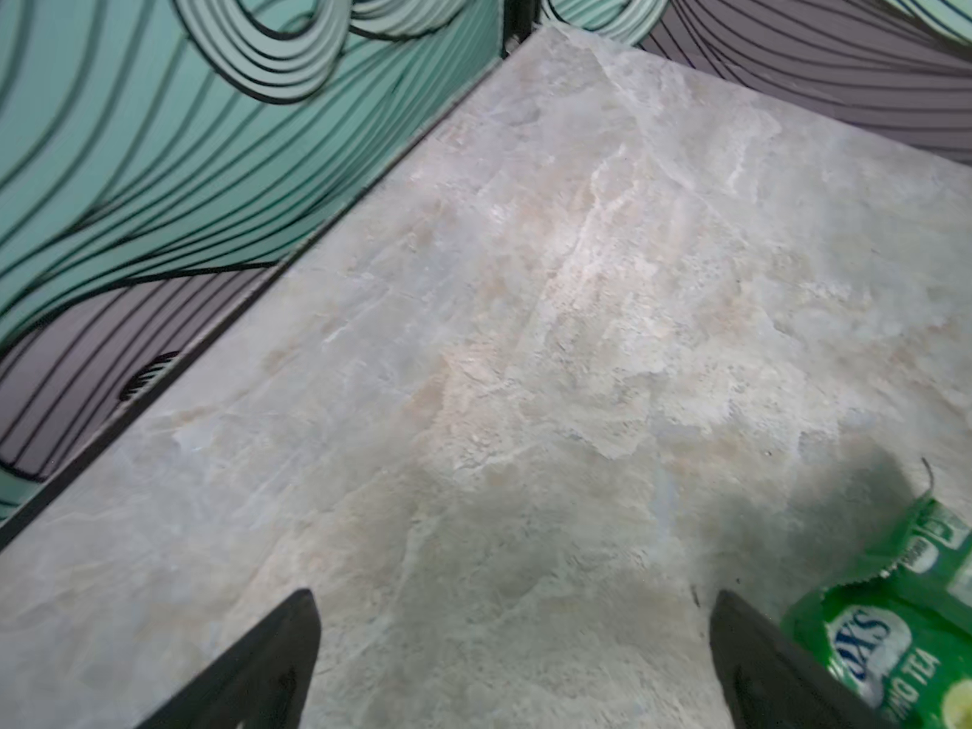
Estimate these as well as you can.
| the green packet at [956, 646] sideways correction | Right: 13 cm. |
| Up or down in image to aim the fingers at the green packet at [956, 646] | Down. |
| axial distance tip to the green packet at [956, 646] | 1 cm. |
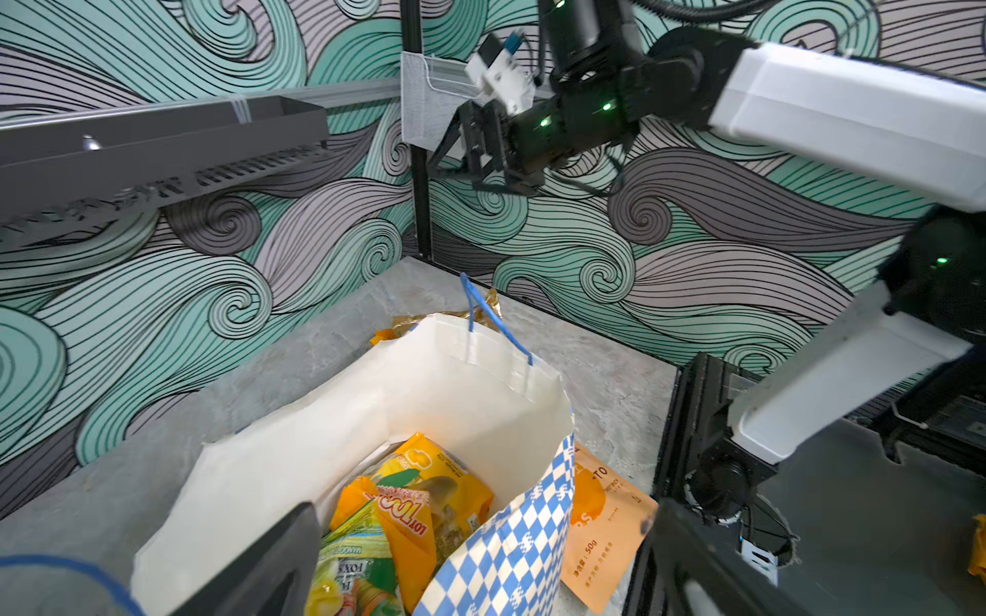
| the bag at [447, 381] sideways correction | Left: 4 cm. |
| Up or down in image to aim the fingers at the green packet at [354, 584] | Down. |
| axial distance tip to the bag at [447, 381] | 27 cm. |
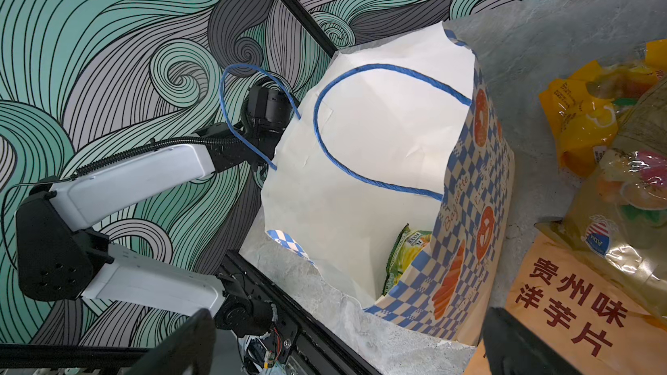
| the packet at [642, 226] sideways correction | Right: 29 cm. |
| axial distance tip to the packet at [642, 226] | 15 cm. |
